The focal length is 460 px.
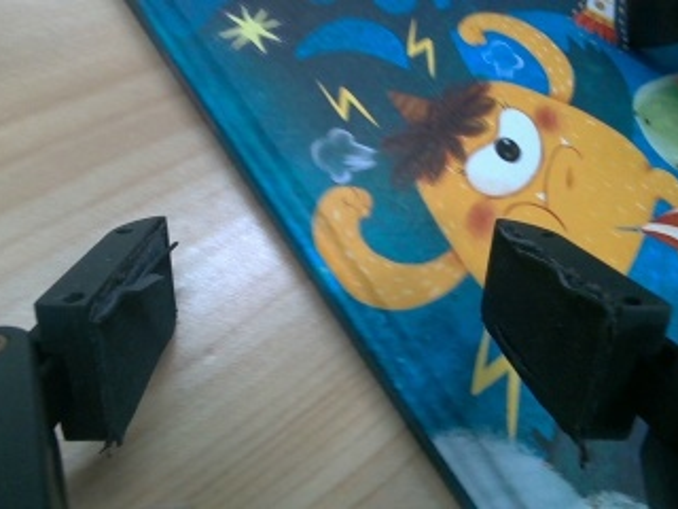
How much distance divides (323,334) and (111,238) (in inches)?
2.06

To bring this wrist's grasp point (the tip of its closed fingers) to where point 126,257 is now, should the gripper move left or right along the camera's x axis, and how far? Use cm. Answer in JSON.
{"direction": "left", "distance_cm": 3.6}

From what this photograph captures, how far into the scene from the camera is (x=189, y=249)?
10.8 centimetres

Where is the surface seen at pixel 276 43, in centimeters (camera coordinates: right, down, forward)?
(-1.8, -6.0, 13.0)

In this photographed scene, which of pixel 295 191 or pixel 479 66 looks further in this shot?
pixel 479 66

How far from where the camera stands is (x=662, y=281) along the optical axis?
13.4cm

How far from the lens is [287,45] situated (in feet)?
0.428

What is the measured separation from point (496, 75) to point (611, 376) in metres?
0.107

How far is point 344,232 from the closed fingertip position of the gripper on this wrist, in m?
0.008

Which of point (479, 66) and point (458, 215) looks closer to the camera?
point (458, 215)

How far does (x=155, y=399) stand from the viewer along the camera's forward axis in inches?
3.68

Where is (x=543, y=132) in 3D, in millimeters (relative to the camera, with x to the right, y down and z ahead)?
(61, -37, 143)

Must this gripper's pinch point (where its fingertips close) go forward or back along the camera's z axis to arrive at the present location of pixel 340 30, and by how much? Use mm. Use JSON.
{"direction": "forward", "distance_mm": 26}

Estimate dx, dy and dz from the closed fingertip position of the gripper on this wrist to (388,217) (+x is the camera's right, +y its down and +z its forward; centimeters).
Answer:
(1.2, -1.1, 0.6)

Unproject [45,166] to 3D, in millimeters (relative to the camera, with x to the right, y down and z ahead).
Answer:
(-71, -21, 106)

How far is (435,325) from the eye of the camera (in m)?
0.112

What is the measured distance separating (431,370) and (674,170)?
0.109 meters

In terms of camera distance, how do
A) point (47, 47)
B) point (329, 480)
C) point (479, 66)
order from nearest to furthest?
point (329, 480) < point (47, 47) < point (479, 66)

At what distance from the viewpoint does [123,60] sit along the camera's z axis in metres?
0.123

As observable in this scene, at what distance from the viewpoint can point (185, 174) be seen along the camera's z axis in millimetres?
115

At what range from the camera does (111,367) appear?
0.065 meters

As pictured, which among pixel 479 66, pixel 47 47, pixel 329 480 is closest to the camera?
pixel 329 480

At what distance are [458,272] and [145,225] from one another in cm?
7.5

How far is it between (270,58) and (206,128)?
0.027 metres

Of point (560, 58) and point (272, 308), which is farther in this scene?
point (560, 58)

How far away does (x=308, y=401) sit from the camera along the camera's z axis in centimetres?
10.2

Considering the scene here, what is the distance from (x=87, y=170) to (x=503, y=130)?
11.5 centimetres
